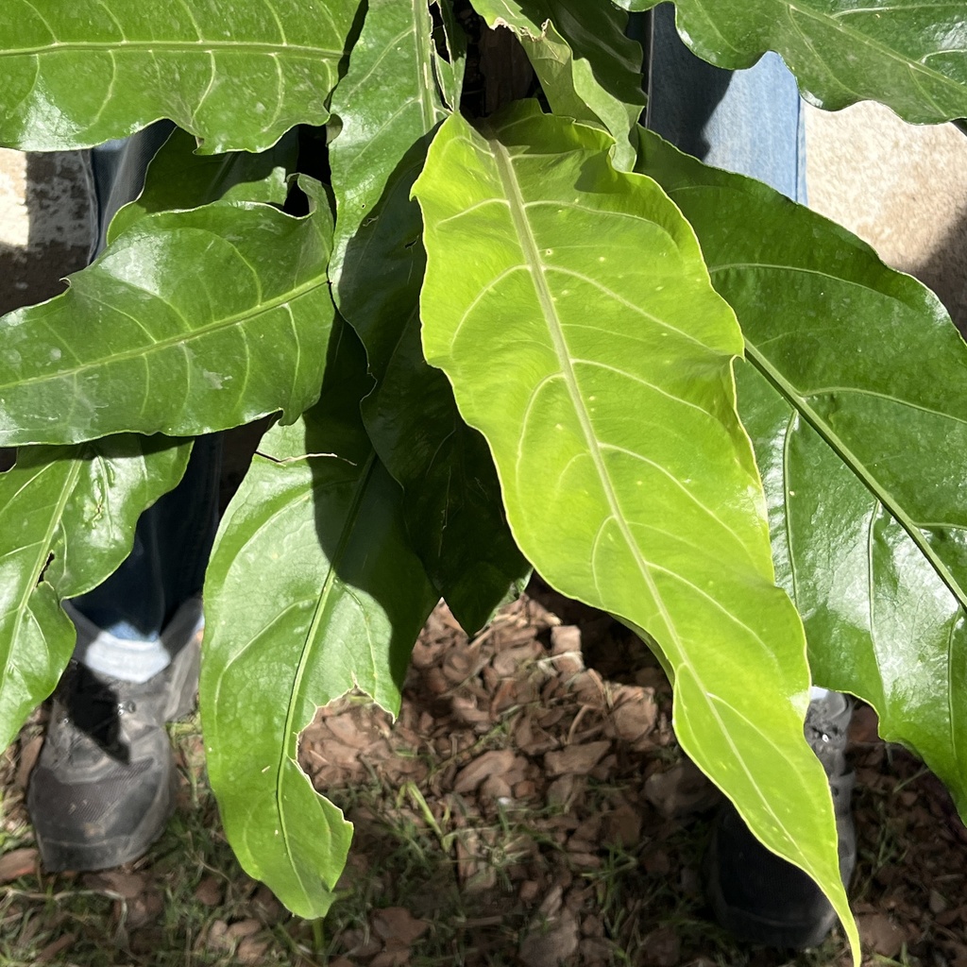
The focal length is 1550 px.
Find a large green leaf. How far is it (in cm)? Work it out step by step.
Position in the image: (623, 442)
Edges: (455, 117), (856, 947)
Size in pixels = √((856 - 455)² + (947 - 117)²) = 922 px
Actual size ≈ 46.2 cm
Distance = focal length × actual size / size in pixels = 1550 × 46.2 / 922 = 77.7 cm
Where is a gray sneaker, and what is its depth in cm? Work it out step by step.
Position in the image: (770, 877)
Edges: (749, 941), (849, 699)
Size in pixels = √((849 - 749)² + (941 - 699)²) = 262 px
Actual size ≈ 22.7 cm
Distance = focal length × actual size / size in pixels = 1550 × 22.7 / 262 = 134.3 cm
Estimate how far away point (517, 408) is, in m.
0.767
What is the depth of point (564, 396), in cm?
78.3
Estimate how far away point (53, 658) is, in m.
0.940
